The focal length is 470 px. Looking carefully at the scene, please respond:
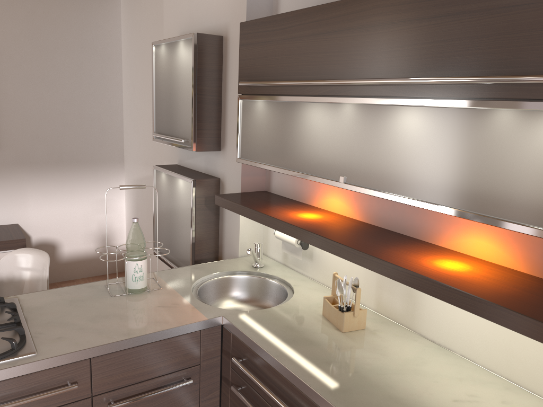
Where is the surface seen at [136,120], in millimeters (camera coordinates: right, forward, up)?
(-1184, 4124, 728)

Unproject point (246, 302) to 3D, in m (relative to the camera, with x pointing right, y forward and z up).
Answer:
(-0.12, 2.28, -0.48)

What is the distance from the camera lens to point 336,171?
158cm

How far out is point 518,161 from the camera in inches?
42.3

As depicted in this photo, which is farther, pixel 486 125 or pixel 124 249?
pixel 124 249

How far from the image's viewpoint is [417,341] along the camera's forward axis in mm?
1687

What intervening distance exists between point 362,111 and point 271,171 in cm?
104

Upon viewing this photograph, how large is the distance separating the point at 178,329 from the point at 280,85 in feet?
3.20

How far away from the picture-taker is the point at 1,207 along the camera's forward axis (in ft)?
13.1

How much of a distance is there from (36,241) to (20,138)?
36.3 inches

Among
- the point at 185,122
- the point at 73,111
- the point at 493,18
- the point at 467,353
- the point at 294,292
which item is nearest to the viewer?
the point at 493,18

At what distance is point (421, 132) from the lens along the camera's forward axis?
1.29 m

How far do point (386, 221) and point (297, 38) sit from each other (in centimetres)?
76

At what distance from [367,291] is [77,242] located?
3317 mm

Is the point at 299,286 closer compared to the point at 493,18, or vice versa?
the point at 493,18

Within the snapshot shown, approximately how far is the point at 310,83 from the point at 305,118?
141 millimetres

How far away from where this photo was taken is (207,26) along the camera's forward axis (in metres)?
2.58

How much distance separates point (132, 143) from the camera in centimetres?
427

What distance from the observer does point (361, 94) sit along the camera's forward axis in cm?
145

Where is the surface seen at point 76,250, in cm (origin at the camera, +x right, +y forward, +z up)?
(-183, 442, -44)

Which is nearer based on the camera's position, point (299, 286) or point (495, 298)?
point (495, 298)

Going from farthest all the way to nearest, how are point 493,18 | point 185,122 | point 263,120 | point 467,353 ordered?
1. point 185,122
2. point 263,120
3. point 467,353
4. point 493,18

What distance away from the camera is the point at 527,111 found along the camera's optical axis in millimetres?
1046
